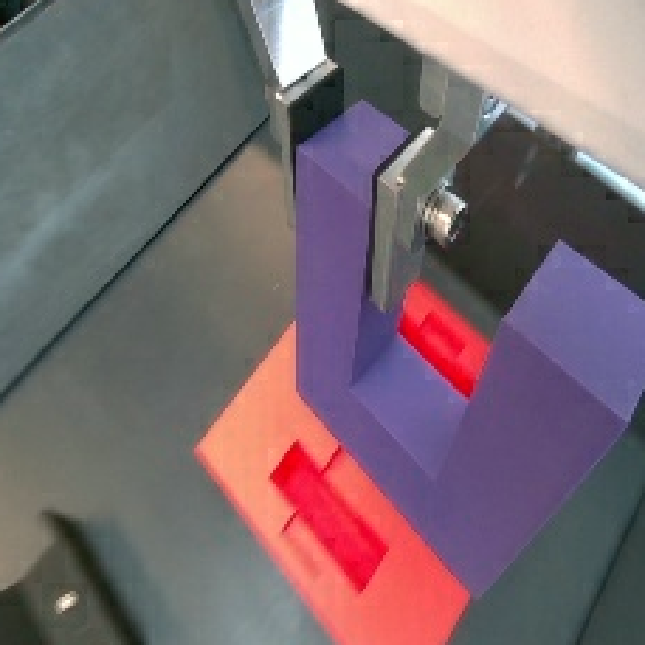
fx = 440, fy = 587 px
So which is further, the spot at (119, 83) or the spot at (488, 145)?

spot at (119, 83)

Which one's nearer, the spot at (77, 426) or the spot at (575, 69)?

spot at (575, 69)

Work out how far the spot at (364, 437) is from the camera's viewpoint. (Unit: centimeters) Digits only.

17.3

Range to the spot at (77, 99)? (Unit: centimeters) Digits only.

49.3

Please tell me the depth of the spot at (401, 460) as seen from the camera. (Unit: centimeters) Digits only.

16.1

Can you estimate how far the spot at (364, 437) is from the spot at (401, 460)? (Unit: centimeters) Digits only.

1.8

